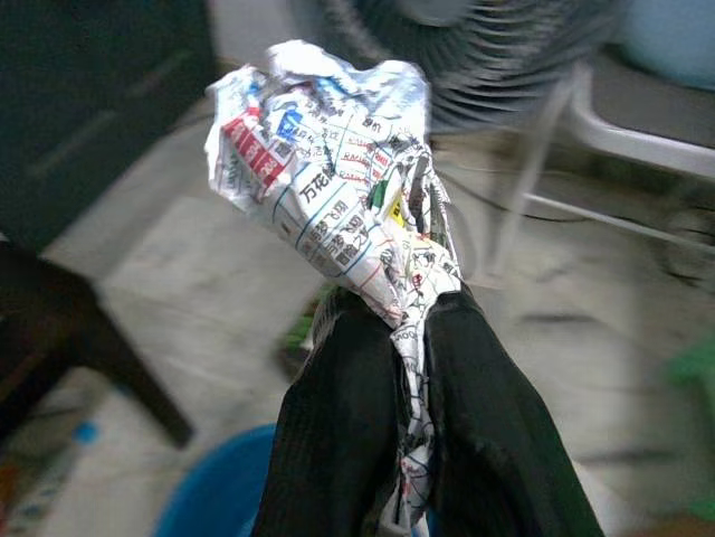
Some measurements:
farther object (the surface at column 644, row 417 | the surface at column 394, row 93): surface at column 644, row 417
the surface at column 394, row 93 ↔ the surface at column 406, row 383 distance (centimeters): 6
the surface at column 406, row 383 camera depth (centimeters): 7
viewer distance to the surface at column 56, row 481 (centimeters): 70
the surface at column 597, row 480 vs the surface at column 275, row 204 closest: surface at column 275, row 204
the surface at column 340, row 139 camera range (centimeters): 8
